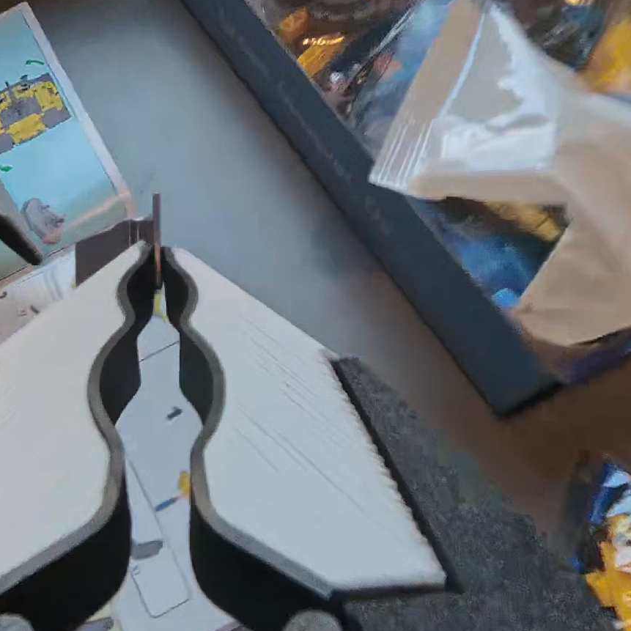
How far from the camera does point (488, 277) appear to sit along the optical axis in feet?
0.93

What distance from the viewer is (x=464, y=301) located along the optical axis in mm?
240

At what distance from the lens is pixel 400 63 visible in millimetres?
282

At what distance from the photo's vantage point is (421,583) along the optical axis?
7.0 centimetres

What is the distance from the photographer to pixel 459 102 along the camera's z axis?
7.26 inches

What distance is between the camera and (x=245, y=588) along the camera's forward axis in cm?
7.1
